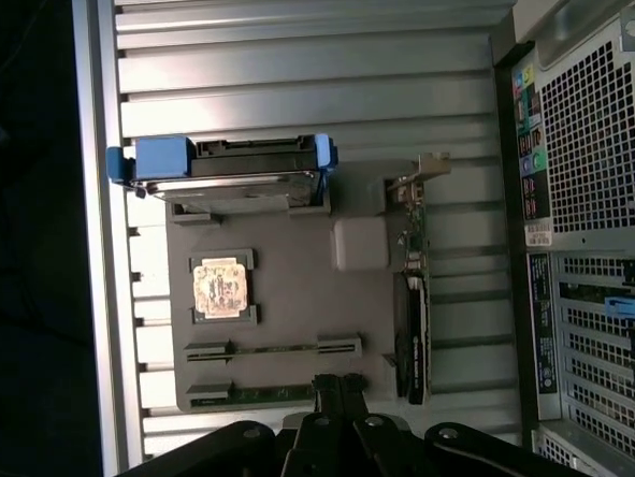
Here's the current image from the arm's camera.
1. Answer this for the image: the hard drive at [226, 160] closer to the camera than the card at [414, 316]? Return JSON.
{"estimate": true}
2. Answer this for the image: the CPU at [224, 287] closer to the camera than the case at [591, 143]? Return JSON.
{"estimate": false}
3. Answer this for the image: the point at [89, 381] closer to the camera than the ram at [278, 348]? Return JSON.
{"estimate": false}
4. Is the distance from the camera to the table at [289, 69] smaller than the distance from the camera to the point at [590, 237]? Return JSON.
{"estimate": false}
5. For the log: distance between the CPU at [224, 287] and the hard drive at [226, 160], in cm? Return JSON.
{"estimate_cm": 15.5}
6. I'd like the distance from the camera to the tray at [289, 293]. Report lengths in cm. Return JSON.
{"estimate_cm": 36.2}
